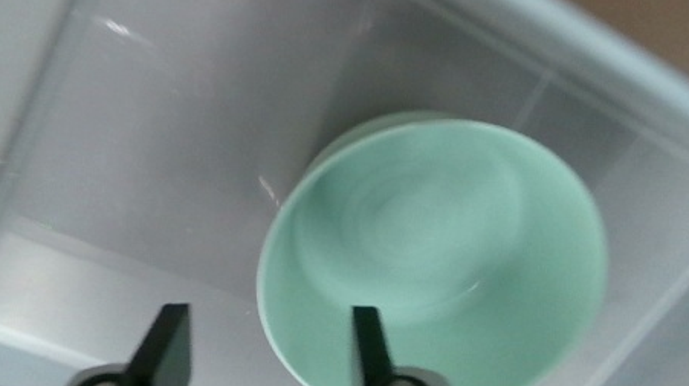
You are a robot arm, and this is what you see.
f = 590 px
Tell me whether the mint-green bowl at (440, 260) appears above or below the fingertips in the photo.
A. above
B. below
A.
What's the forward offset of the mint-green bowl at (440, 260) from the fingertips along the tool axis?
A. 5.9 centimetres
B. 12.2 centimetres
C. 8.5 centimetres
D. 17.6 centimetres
C.
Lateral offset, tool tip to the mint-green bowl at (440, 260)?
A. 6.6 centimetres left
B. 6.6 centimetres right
B.
